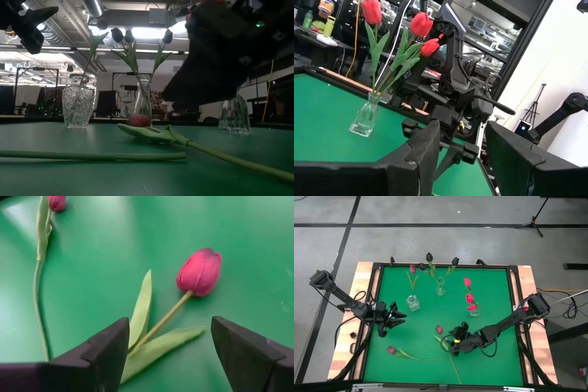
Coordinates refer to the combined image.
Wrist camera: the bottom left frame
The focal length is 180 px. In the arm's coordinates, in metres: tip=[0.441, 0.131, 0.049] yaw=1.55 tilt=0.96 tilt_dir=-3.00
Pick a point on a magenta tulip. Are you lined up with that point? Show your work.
Magenta tulip: pixel (199, 272)
Going straight down, the gripper lands at: (177, 342)
Offset right in the image ≈ 0.023 m
Offset up in the image ≈ 0.046 m
Image right, in the arm's axes = (cos(yaw), sin(yaw)) = (cos(1.55), sin(1.55)) = (0.021, 1.000)
Image up, in the arm's axes = (-sin(yaw), cos(yaw)) = (-1.000, 0.021)
Move = offset right * image right + offset up * image up = 0.023 * (0.021, 1.000) + 0.046 * (-1.000, 0.021) = (-0.046, 0.024) m
Target = tip + move = (0.441, 0.131) + (-0.046, 0.024) = (0.395, 0.155) m
Distance to move = sqrt((-0.046)^2 + 0.024^2) = 0.052 m
Lined up (within 0.02 m)? 0.052 >= 0.02, so no
